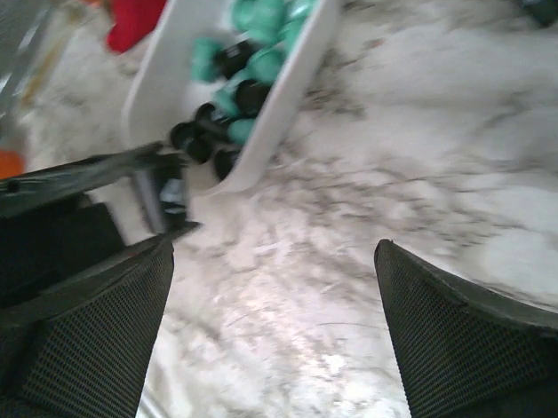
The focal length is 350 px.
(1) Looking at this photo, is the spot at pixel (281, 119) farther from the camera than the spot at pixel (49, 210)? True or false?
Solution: True.
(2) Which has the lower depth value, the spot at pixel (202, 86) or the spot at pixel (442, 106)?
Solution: The nearer one is the spot at pixel (442, 106).
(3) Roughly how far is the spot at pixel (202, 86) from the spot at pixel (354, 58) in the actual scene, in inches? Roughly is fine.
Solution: Best guess: 7 inches.
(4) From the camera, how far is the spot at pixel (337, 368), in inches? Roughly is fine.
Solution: Roughly 12 inches from the viewpoint.
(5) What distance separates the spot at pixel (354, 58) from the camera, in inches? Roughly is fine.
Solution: 13 inches.
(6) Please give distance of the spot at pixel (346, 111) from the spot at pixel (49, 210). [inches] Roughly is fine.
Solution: Just about 10 inches.
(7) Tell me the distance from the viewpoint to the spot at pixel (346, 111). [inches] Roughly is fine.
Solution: It's 13 inches away.
